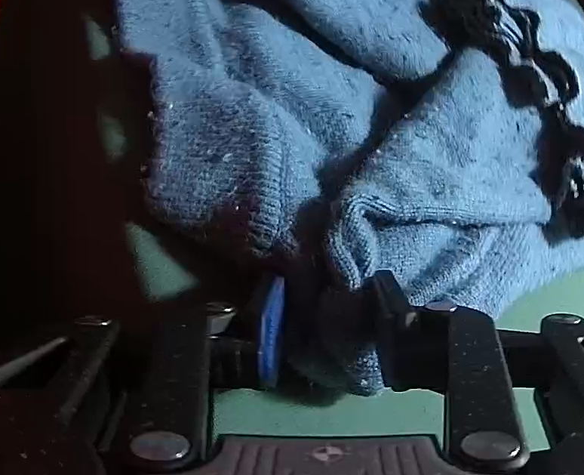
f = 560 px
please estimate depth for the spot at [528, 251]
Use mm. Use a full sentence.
Looking through the camera, the spot at [528, 251] is about 214 mm away.
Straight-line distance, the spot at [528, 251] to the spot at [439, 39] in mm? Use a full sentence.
The spot at [439, 39] lies at a distance from the spot at [528, 251] of about 116 mm.
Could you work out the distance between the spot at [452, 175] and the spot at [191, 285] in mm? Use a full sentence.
The actual distance between the spot at [452, 175] and the spot at [191, 285] is close to 101 mm.
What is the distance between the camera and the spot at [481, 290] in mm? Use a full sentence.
The depth of the spot at [481, 290] is 195 mm.
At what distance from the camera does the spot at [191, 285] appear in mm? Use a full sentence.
The camera sees the spot at [191, 285] at a depth of 162 mm.
